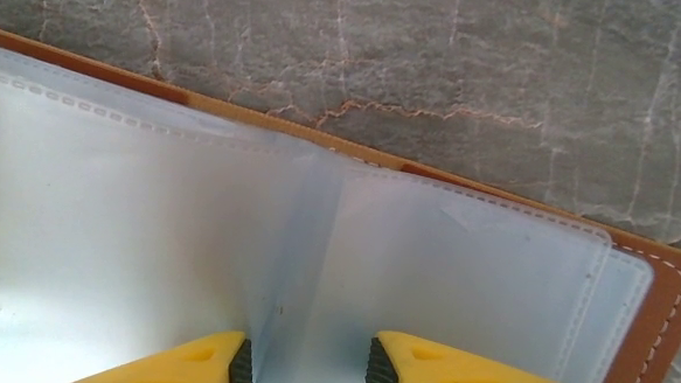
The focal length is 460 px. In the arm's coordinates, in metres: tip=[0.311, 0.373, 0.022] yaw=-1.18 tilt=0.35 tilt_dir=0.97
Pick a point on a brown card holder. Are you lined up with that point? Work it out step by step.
Brown card holder: pixel (646, 354)
Going straight down, the gripper lands at: (313, 350)
Offset right in the image ≈ 0.062 m
Offset up in the image ≈ 0.005 m
Image right, in the arm's axes = (cos(yaw), sin(yaw)) = (cos(-1.18), sin(-1.18)) = (0.381, -0.925)
Image up, in the arm's axes = (-sin(yaw), cos(yaw)) = (0.925, 0.381)
Move = offset right × image right + offset up × image up = 0.062 × (0.381, -0.925) + 0.005 × (0.925, 0.381) = (0.028, -0.055) m
Target = tip + move = (0.311, 0.373) + (0.028, -0.055) = (0.339, 0.318) m
Length of the move = √(0.028² + (-0.055)²) = 0.062 m
Lined up (within 0.02 m)? 0.062 ≥ 0.02, so no
